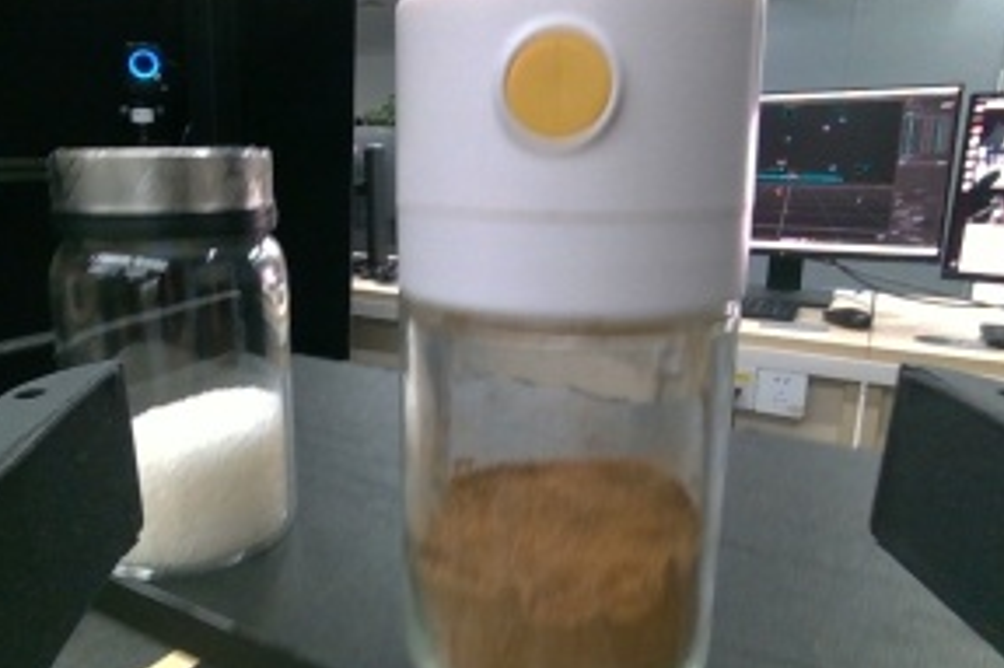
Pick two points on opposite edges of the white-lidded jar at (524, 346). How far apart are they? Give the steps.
Real size ≈ 5.5 cm
Opposite edges: (406, 338), (734, 362)
Apparent size = √((734 − 406)² + (362 − 338)²) = 329 px
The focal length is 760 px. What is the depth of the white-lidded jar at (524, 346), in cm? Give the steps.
Distance from the camera = focal length × real size / apparent size = 760 × 5.5 / 329 = 12.7 cm
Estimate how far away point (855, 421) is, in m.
1.38
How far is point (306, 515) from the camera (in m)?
0.23
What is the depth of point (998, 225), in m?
1.45
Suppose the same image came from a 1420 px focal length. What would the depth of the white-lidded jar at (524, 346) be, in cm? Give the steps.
Distance from the camera = focal length × real size / apparent size = 1420 × 5.5 / 329 = 23.7 cm
